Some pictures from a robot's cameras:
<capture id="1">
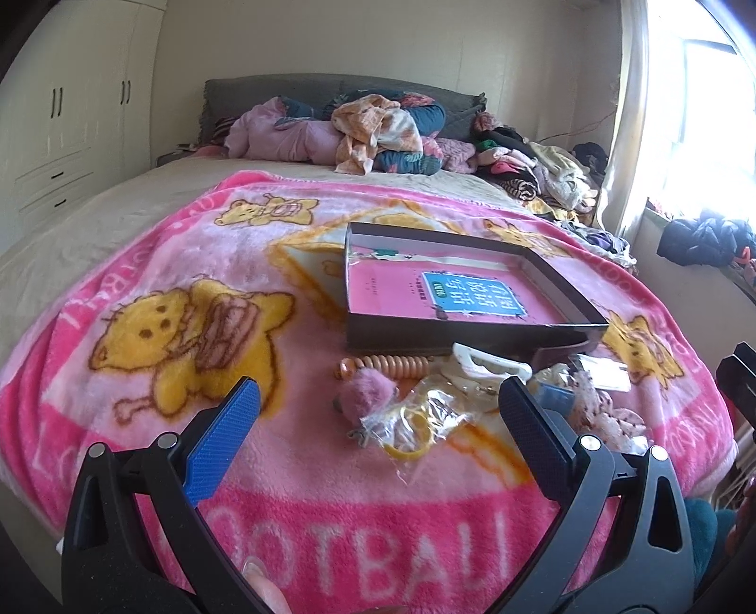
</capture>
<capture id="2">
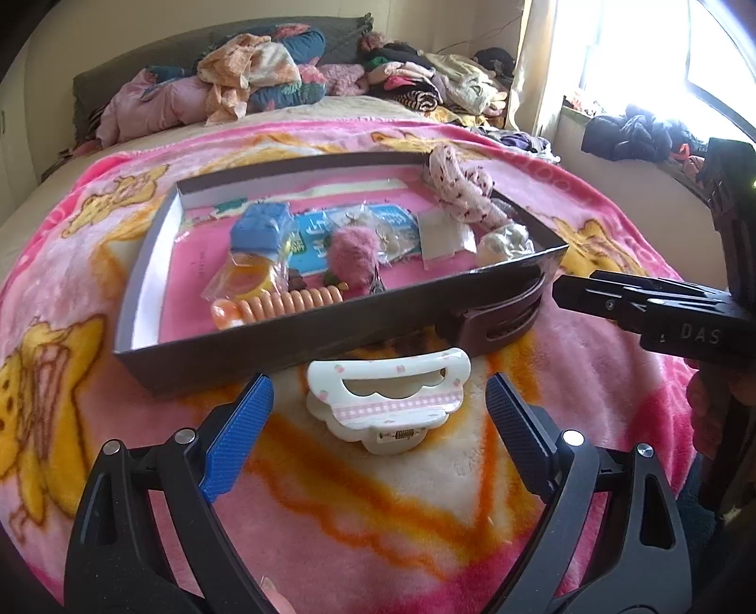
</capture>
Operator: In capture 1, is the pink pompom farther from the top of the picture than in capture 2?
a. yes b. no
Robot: a
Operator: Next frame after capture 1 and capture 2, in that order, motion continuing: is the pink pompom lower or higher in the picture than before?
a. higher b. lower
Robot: a
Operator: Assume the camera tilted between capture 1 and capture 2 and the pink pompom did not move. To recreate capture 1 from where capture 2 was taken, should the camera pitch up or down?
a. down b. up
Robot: b
